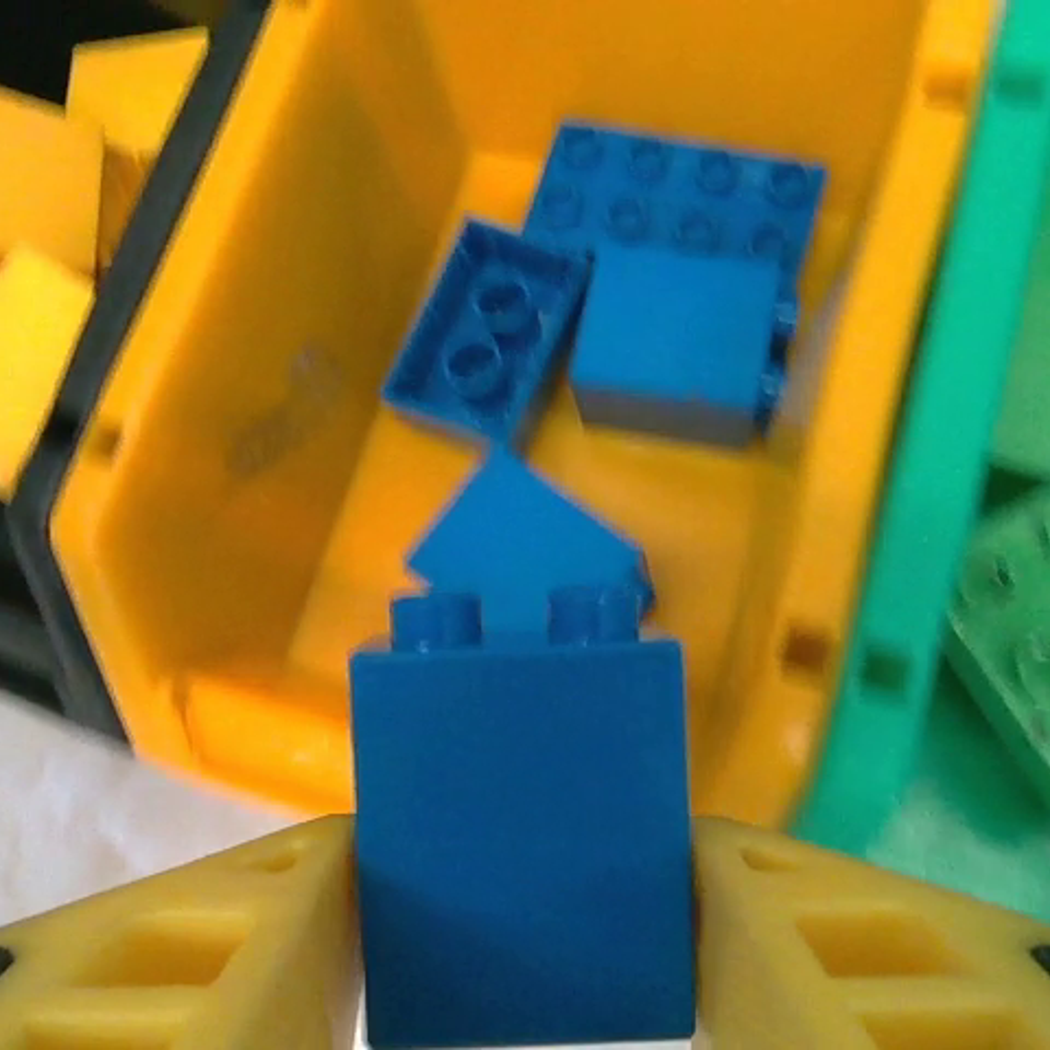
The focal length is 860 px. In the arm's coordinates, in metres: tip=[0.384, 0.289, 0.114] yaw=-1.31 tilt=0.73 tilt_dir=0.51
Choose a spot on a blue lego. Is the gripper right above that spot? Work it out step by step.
Blue lego: at (523, 825)
Going straight down, the gripper lands at: (522, 859)
Gap right in the image ≈ 0.003 m
Gap up in the image ≈ 0.004 m
Image right, in the arm's axes = (cos(yaw), sin(yaw)) = (cos(-1.31), sin(-1.31)) = (0.258, -0.966)
Image up, in the arm's axes = (-sin(yaw), cos(yaw)) = (0.966, 0.258)
Move = gap right · image right + gap up · image up = 0.003 · (0.258, -0.966) + 0.004 · (0.966, 0.258) = (0.005, -0.002) m
Target = tip + move = (0.384, 0.289) + (0.005, -0.002) = (0.389, 0.287) m
Distance to move = √(0.005² + (-0.002)²) = 0.005 m
Lined up (within 0.02 m)? 0.005 < 0.02, so yes
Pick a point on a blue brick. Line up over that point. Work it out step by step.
Blue brick: at (674, 344)
Going straight down, the gripper lands at: (522, 859)
Gap right in the image ≈ 0.018 m
Gap up in the image ≈ 0.091 m
Image right, in the arm's axes = (cos(yaw), sin(yaw)) = (cos(-1.31), sin(-1.31)) = (0.258, -0.966)
Image up, in the arm's axes = (-sin(yaw), cos(yaw)) = (0.966, 0.258)
Move = gap right · image right + gap up · image up = 0.018 · (0.258, -0.966) + 0.091 · (0.966, 0.258) = (0.093, 0.006) m
Target = tip + move = (0.384, 0.289) + (0.093, 0.006) = (0.477, 0.295) m
Distance to move = √(0.093² + 0.006²) = 0.093 m
Lined up before moving (within 0.02 m)? 0.093 ≥ 0.02, so no
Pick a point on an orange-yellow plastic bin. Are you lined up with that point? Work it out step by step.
Orange-yellow plastic bin: at (246, 502)
Going straight down, the gripper lands at: (522, 859)
Gap right in the image ≈ -0.068 m
Gap up in the image ≈ 0.060 m
Image right, in the arm's axes = (cos(yaw), sin(yaw)) = (cos(-1.31), sin(-1.31)) = (0.258, -0.966)
Image up, in the arm's axes = (-sin(yaw), cos(yaw)) = (0.966, 0.258)
Move = gap right · image right + gap up · image up = -0.068 · (0.258, -0.966) + 0.060 · (0.966, 0.258) = (0.040, 0.081) m
Target = tip + move = (0.384, 0.289) + (0.040, 0.081) = (0.424, 0.370) m
Distance to move = √(0.040² + 0.081²) = 0.090 m
Lined up (within 0.02 m)? 0.090 ≥ 0.02, so no
